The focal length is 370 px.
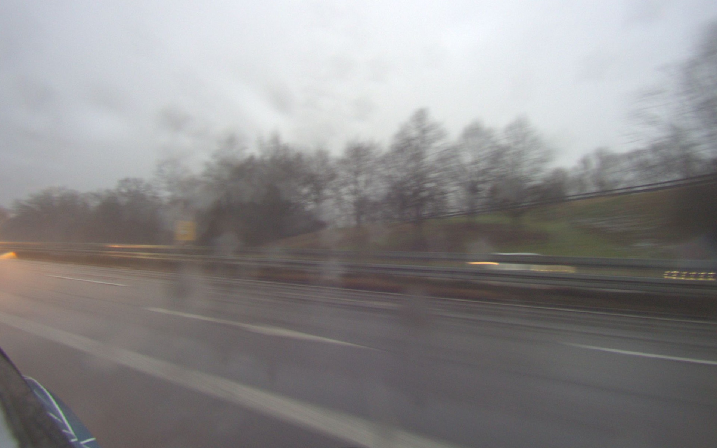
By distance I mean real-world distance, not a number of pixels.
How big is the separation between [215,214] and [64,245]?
22.8m

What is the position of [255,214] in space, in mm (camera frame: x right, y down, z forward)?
(-12277, -1061, 47244)

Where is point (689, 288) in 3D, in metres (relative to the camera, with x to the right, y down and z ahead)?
(7.28, 1.39, 8.06)

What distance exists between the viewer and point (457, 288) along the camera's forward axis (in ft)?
36.6

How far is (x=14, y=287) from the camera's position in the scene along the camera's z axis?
1106cm

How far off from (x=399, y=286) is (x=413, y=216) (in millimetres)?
26278

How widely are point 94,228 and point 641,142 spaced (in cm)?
9210

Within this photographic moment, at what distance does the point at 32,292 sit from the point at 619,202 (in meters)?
46.3

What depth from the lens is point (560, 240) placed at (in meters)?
35.5

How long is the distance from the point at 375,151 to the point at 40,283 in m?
51.0

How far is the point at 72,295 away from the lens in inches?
368

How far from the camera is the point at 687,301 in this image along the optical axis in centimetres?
826

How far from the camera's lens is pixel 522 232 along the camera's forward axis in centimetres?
4080

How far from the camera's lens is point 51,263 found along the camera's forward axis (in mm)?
24075

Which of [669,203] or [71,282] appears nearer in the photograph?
[71,282]

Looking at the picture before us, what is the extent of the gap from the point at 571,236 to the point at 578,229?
3028 millimetres

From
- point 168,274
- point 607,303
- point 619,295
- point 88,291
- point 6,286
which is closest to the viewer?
point 607,303

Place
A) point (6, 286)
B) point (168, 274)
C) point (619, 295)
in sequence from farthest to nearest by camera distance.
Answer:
point (168, 274) > point (6, 286) > point (619, 295)

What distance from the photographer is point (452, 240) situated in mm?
41366

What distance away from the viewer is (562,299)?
9.37 m

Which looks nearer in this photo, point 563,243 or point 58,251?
point 58,251

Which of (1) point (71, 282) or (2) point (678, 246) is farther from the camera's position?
(2) point (678, 246)

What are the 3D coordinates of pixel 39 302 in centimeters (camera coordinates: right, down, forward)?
(-699, 174, 832)
